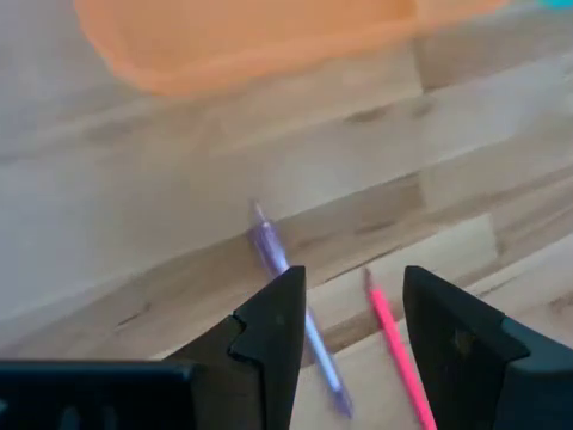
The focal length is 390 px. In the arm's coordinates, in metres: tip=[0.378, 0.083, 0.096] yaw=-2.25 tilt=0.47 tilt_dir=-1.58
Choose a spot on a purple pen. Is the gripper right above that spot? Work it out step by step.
Purple pen: at (270, 247)
Where the gripper would land: (269, 240)
Error right in the image: about 0.000 m
Error up in the image: about -0.005 m
Image right, in the arm's axes = (cos(yaw), sin(yaw)) = (cos(-2.25), sin(-2.25)) = (-0.628, -0.778)
Image up, in the arm's axes = (-sin(yaw), cos(yaw)) = (0.778, -0.628)
Move = error right * image right + error up * image up = 0.000 * (-0.628, -0.778) + (-0.005) * (0.778, -0.628) = (-0.004, 0.003) m
Target = tip + move = (0.378, 0.083) + (-0.004, 0.003) = (0.374, 0.086) m
Distance to move = sqrt((-0.004)^2 + 0.003^2) = 0.005 m
Lined up (within 0.02 m)? 0.005 < 0.02, so yes
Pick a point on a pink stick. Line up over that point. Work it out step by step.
Pink stick: at (395, 346)
Where the gripper would land: (269, 240)
Error right in the image: about 0.080 m
Error up in the image: about -0.073 m
Image right, in the arm's axes = (cos(yaw), sin(yaw)) = (cos(-2.25), sin(-2.25)) = (-0.628, -0.778)
Image up, in the arm's axes = (-sin(yaw), cos(yaw)) = (0.778, -0.628)
Move = error right * image right + error up * image up = 0.080 * (-0.628, -0.778) + (-0.073) * (0.778, -0.628) = (-0.107, -0.016) m
Target = tip + move = (0.378, 0.083) + (-0.107, -0.016) = (0.271, 0.067) m
Distance to move = sqrt((-0.107)^2 + (-0.016)^2) = 0.108 m
Already lined up (within 0.02 m)? 0.108 >= 0.02, so no
